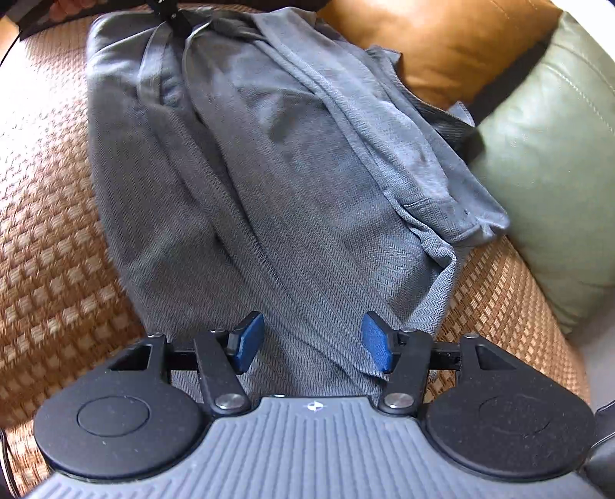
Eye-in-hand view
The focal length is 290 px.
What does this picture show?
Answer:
A gripper with blue-tipped fingers is in front of a grey garment lying on a brown woven surface, with cushions behind it.
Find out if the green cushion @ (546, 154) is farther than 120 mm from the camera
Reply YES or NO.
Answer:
YES
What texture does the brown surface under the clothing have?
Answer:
A woven, basket-like texture
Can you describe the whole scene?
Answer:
A grey piece of clothing is spread out on a brown woven seat, with an orange-brown cushion and a pale green cushion at the top right. A black and grey gripper with two blue fingertips reaches in from the bottom. Part of another dark device and what looks like a hand can be seen at the top left.
